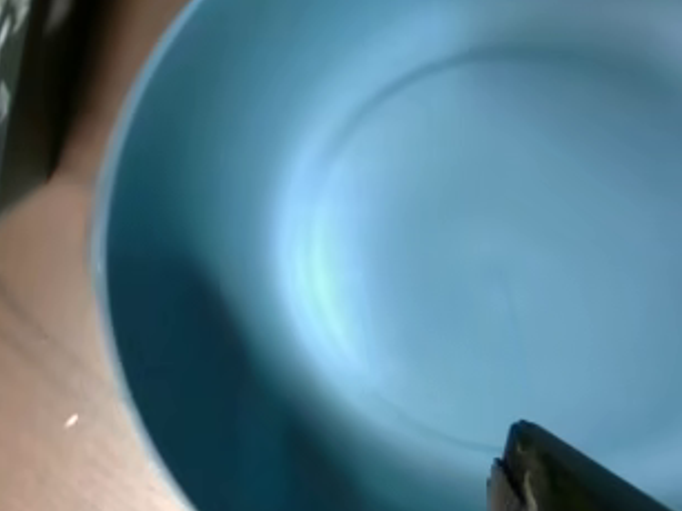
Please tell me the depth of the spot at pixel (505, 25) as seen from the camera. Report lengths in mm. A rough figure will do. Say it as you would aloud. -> one hundred ninety millimetres
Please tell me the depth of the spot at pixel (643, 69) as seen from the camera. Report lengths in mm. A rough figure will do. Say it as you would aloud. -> one hundred eighty-nine millimetres
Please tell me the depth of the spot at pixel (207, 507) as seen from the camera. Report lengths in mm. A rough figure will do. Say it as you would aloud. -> two hundred one millimetres
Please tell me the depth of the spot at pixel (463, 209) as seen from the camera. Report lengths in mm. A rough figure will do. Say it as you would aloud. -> two hundred nine millimetres
